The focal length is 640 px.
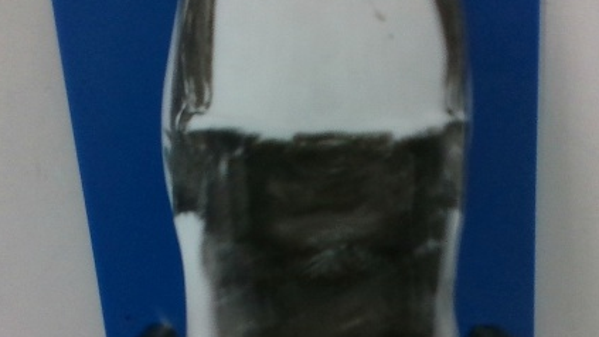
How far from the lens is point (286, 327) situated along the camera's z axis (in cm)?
8.5

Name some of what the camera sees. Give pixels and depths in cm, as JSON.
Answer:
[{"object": "shoe", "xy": [317, 157], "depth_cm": 8.8}]

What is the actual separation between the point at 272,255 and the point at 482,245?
0.080 metres

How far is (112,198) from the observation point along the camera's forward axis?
0.145 metres

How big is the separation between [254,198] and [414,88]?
27 mm

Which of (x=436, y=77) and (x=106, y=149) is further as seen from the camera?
(x=106, y=149)

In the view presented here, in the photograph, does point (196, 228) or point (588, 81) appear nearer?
point (196, 228)

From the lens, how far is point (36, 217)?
0.146 metres

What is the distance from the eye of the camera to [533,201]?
151 millimetres

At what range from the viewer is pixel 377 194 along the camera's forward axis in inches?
3.47

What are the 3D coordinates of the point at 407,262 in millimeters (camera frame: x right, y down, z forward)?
(15, 13, 88)

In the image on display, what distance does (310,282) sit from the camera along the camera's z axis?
0.086 m

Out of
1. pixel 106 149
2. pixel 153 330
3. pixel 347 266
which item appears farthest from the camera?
pixel 106 149

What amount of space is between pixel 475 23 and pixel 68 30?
0.089m

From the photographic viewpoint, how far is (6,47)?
14.1 cm

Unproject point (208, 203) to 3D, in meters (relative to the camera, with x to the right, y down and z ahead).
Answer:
(-0.013, 0.005, 0.089)

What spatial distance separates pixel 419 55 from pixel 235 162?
0.030m

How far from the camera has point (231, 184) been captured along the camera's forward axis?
0.290ft
